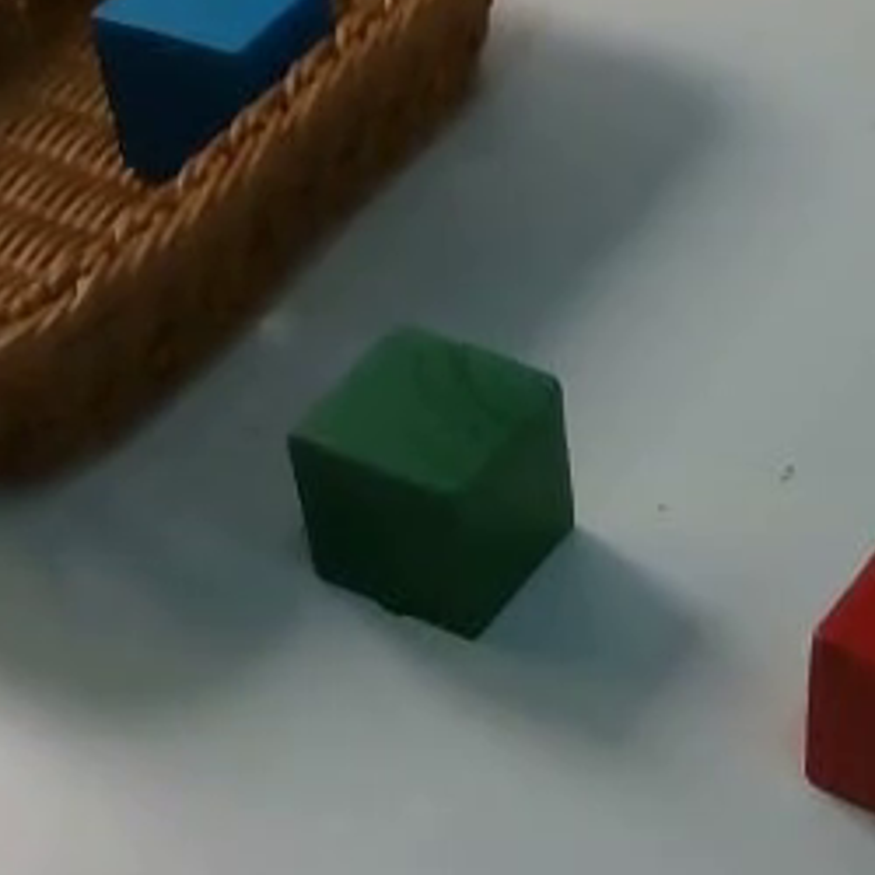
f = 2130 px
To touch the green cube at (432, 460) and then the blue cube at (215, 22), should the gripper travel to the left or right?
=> left
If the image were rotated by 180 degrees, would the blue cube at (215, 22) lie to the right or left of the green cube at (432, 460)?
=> right
